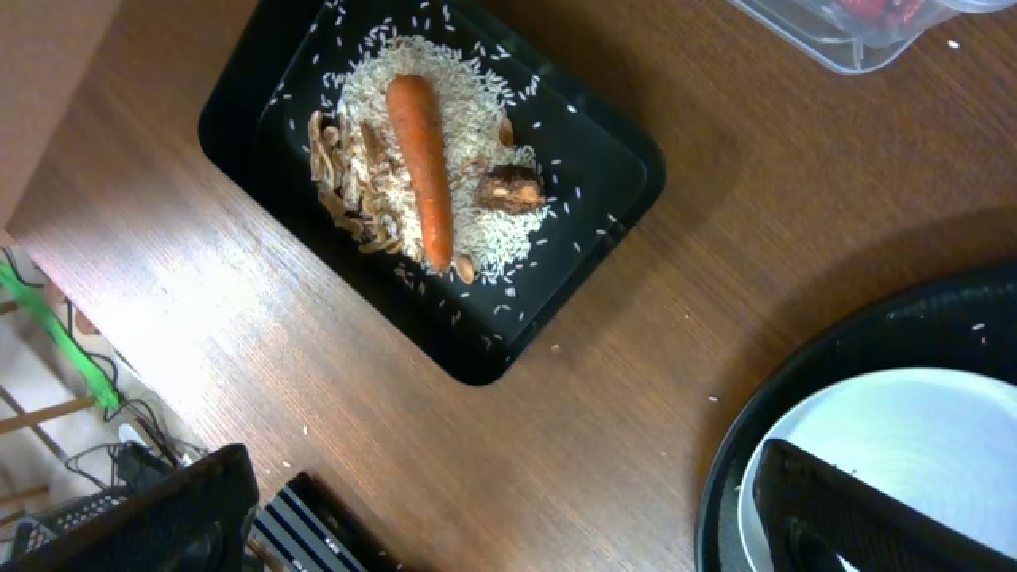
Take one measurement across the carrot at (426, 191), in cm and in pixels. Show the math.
Real size: about 12.4 cm
Opposite edges: (407, 75), (439, 269)
Size in pixels = sqrt((439 - 407)^2 + (269 - 75)^2) = 197 px
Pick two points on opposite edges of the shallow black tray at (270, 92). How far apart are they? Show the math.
Real size: about 19.5 cm
Opposite edges: (321, 256), (516, 35)
Size in pixels = sqrt((516 - 321)^2 + (256 - 35)^2) = 295 px
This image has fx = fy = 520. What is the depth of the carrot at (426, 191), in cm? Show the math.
Depth = focal length * real size / size in pixels = 520 * 12.4 / 197 = 32.7 cm
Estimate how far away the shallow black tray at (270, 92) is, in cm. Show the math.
Depth = focal length * real size / size in pixels = 520 * 19.5 / 295 = 34.4 cm
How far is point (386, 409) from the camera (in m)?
0.396
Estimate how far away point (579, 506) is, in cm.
37.0
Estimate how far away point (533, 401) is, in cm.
36.5
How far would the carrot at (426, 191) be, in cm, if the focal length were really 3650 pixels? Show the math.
Depth = focal length * real size / size in pixels = 3650 * 12.4 / 197 = 229.7 cm
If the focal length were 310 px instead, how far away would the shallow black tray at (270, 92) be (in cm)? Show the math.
Depth = focal length * real size / size in pixels = 310 * 19.5 / 295 = 20.5 cm
